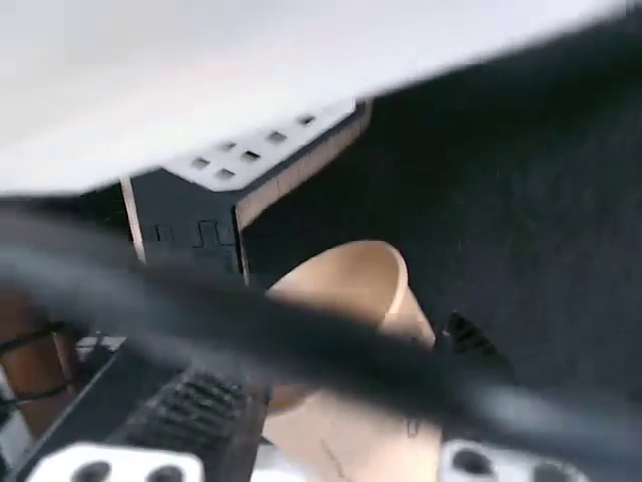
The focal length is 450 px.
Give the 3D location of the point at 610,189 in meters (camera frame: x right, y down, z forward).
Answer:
(0.110, -0.017, 0.170)

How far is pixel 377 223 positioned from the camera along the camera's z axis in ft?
0.584

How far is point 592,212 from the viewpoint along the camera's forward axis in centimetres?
17.4

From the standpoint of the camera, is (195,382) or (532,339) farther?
(532,339)

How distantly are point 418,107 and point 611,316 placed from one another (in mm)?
125

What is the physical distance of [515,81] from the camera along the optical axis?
15.4cm

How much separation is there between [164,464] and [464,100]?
0.461ft

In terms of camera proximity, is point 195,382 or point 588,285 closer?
point 195,382

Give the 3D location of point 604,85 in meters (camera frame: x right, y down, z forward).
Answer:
(0.098, -0.051, 0.154)

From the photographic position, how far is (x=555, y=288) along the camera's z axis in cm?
18.8

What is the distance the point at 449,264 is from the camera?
18.4cm

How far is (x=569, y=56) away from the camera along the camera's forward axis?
15.0 centimetres

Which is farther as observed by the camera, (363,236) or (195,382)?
(363,236)

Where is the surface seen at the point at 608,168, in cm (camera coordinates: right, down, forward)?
(10.7, -2.5, 16.7)

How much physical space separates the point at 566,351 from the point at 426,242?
8.5 centimetres

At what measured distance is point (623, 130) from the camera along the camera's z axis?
16.1 cm

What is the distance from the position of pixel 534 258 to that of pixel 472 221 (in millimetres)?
31

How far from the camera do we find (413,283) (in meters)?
0.189

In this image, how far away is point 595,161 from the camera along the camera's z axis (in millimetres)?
165

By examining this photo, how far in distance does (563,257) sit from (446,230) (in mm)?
49

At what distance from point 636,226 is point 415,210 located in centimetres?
8.6
